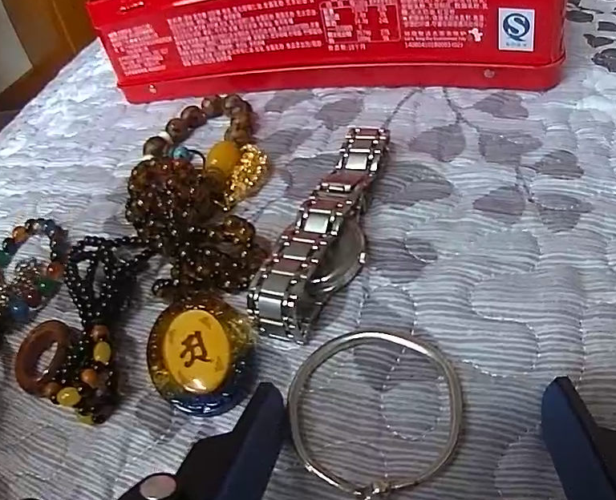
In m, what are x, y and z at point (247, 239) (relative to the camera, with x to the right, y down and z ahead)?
(-0.019, -0.003, 0.155)

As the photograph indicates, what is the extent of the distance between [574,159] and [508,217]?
0.041 meters

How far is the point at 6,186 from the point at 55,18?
1371 millimetres

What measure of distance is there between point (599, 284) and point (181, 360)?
124mm

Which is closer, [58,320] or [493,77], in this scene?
[58,320]

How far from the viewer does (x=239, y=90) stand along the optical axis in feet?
0.794

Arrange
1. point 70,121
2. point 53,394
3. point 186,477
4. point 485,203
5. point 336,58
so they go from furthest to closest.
1. point 70,121
2. point 336,58
3. point 485,203
4. point 53,394
5. point 186,477

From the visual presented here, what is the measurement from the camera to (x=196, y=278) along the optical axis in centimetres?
15.9

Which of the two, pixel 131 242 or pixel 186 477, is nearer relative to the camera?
pixel 186 477

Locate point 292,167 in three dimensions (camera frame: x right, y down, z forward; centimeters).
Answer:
(-0.7, -3.3, 19.5)

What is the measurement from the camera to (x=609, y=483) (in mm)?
65

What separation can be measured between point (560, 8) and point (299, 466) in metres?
0.189

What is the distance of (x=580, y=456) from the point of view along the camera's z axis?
0.079m

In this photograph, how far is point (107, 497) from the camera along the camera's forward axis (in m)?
0.122

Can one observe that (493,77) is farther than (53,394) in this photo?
Yes

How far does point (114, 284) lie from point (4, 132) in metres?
0.255

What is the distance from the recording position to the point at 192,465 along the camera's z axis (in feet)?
0.277

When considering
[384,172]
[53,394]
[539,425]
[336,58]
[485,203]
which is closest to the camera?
[539,425]

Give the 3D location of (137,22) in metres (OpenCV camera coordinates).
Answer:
(-0.093, -0.115, 0.225)

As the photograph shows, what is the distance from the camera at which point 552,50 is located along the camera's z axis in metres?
0.176

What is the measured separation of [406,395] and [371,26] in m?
0.151

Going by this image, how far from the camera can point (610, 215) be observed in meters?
0.138

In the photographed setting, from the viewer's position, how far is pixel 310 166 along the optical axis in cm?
19.2
